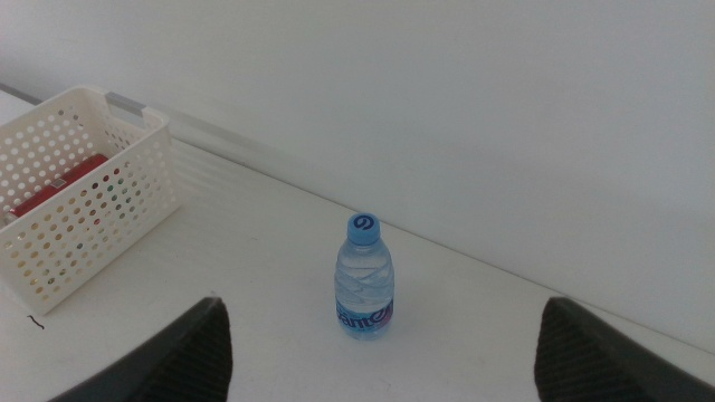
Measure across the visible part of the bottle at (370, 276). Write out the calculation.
True size ≈ 6.0 cm
Edge pixels: (335, 276), (393, 276)
Size in the image = 393 - 335 = 58 px
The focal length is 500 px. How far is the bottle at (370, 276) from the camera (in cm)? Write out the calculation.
Distance = focal length × true size / size in the image = 500 × 6.0 / 58 = 51.7 cm
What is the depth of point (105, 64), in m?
0.82
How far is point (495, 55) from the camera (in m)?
0.47
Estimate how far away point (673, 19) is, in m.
0.38
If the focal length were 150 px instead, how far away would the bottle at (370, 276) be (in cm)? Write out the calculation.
Distance = focal length × true size / size in the image = 150 × 6.0 / 58 = 15.5 cm
